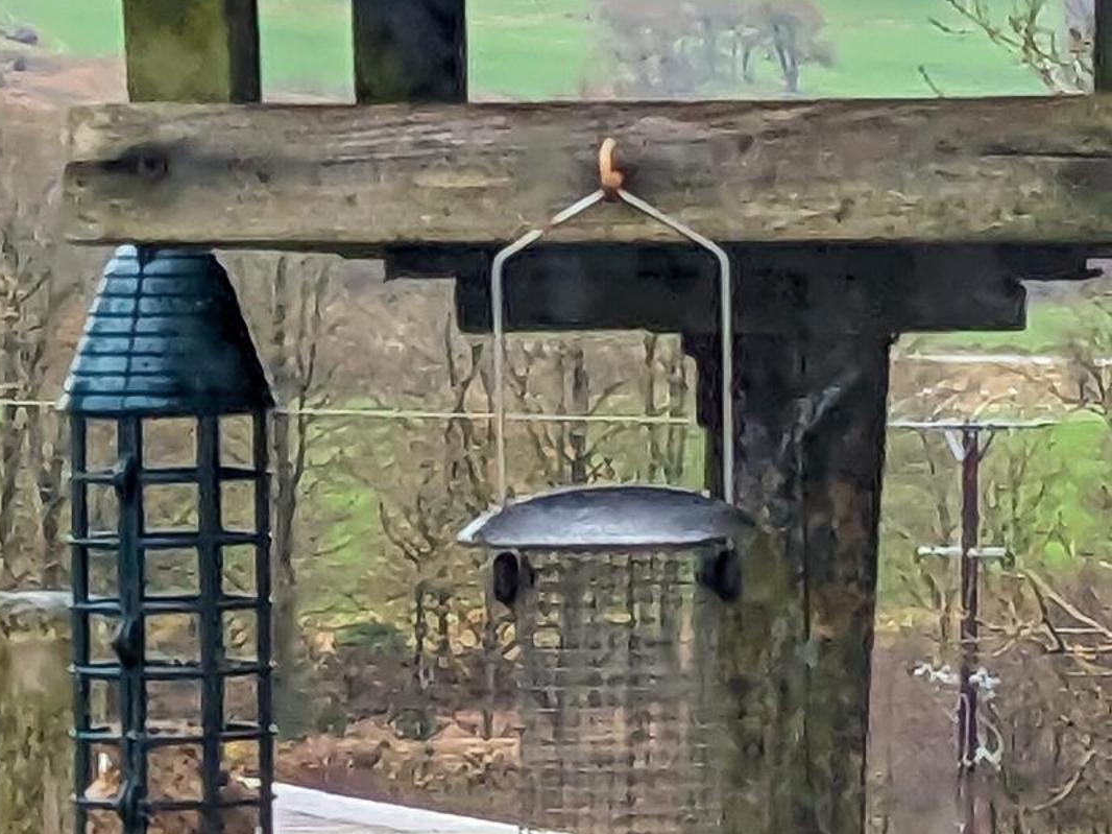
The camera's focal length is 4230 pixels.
[request] what depth is the metal feeder lid at pixel (609, 520) at
In metres, please.
[reply] 1.6
[request] So how far away from us is the surface at (589, 122) in this picture (metres)?
[reply] 1.6
[request] Let me know the depth of the wire hanger. In metres, please.
[reply] 1.6
[request] How far back from the lens is the surface at (665, 708) (metres)?
[reply] 1.8
[request] Find the depth of the surface at (1098, 163). In metres, please.
[reply] 1.6
